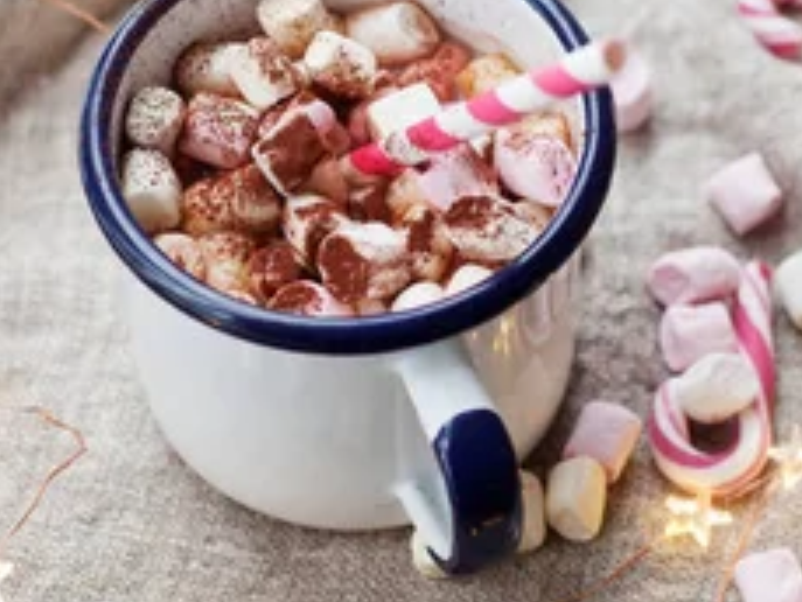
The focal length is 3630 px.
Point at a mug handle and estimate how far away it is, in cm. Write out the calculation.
Location: (460, 463)
Opposite edges: (439, 341), (478, 572)
Span in pixels = √((478 - 439)² + (572 - 341)²) = 234 px
Physical span ≈ 3.7 cm
Distance from the camera = focal length · physical span / span in pixels = 3630 · 3.7 / 234 = 57.4 cm
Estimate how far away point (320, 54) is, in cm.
62.6
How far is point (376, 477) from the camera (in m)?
0.61
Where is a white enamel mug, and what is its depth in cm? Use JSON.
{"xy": [390, 365], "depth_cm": 58.1}
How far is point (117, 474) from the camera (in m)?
0.65
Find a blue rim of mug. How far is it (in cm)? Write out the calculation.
Location: (292, 323)
Opposite edges: (82, 134), (607, 190)
Span in pixels = √((607 - 82)² + (190 - 134)²) = 528 px
Physical span ≈ 8.5 cm
Distance from the camera = focal length · physical span / span in pixels = 3630 · 8.5 / 528 = 58.4 cm
